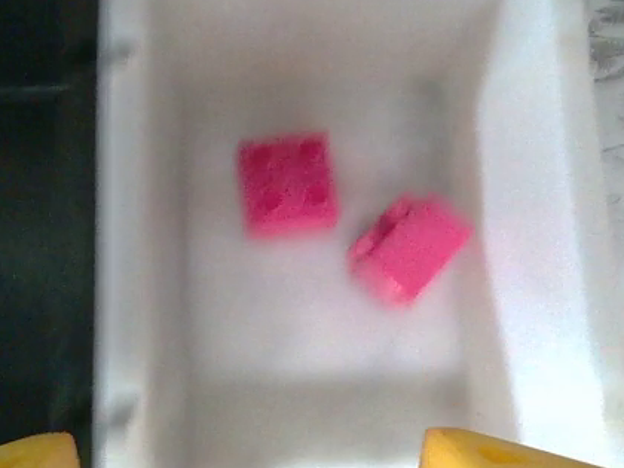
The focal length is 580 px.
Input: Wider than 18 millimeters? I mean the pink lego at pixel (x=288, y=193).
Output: Yes.
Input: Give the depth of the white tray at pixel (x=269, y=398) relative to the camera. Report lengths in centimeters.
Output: 20.7 centimeters.
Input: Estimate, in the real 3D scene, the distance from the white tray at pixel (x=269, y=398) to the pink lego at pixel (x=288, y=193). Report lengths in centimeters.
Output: 7.4 centimeters.
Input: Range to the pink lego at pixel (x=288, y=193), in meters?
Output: 0.190 meters.
